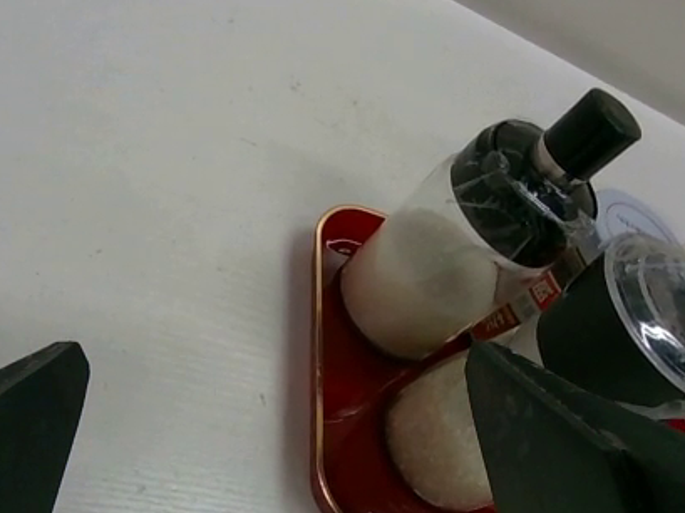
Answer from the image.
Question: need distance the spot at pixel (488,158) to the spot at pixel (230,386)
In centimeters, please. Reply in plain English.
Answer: It comes to 13.6cm.

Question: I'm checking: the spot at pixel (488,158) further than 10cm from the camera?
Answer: yes

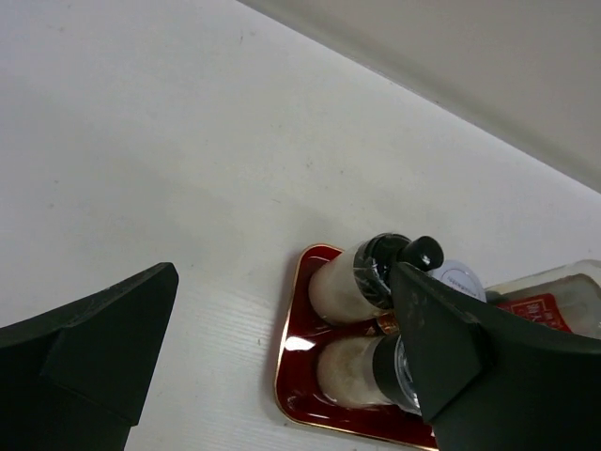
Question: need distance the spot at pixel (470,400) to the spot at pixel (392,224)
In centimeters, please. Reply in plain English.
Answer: It comes to 37.3cm.

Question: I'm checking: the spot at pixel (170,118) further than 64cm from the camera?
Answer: no

